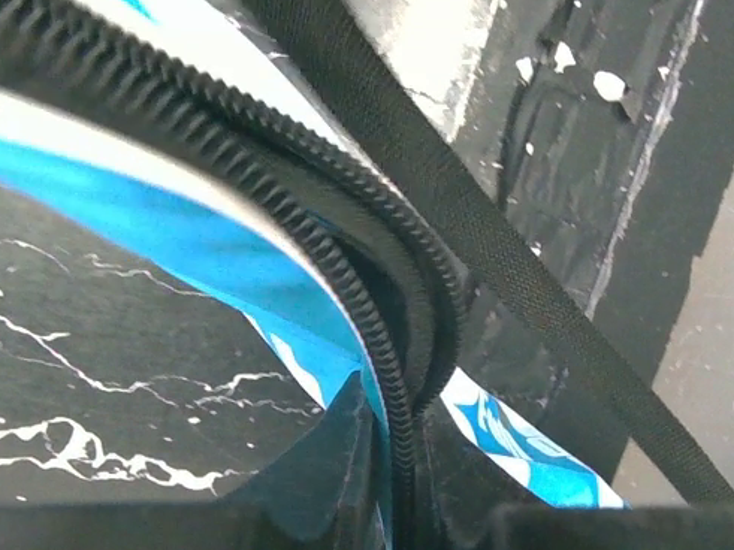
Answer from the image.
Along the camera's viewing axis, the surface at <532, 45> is 32 centimetres out.
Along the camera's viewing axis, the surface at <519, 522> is 4 centimetres out.
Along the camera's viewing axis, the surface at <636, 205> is 33 centimetres out.
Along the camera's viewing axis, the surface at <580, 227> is 33 centimetres out.
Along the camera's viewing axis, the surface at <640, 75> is 33 centimetres out.
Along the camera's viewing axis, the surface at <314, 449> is 10 centimetres out.
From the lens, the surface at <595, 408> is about 35 centimetres away.
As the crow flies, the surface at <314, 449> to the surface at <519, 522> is 6 centimetres.
